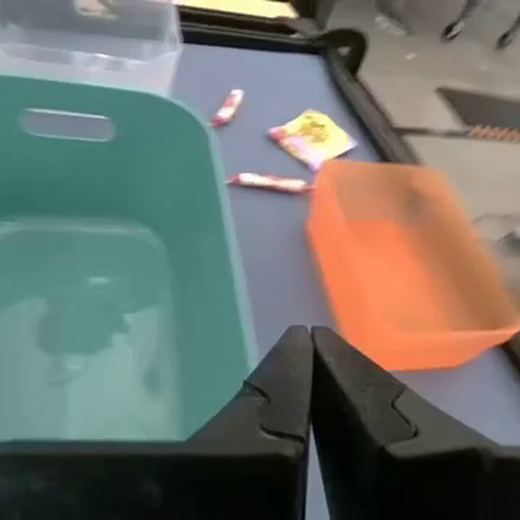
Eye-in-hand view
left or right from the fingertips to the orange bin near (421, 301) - Right.
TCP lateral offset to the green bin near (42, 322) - Left: 16 cm.
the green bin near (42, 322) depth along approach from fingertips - 19 cm.
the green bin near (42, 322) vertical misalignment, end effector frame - Down: 9 cm.
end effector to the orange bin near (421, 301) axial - 29 cm.
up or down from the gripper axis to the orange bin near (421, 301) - Down.
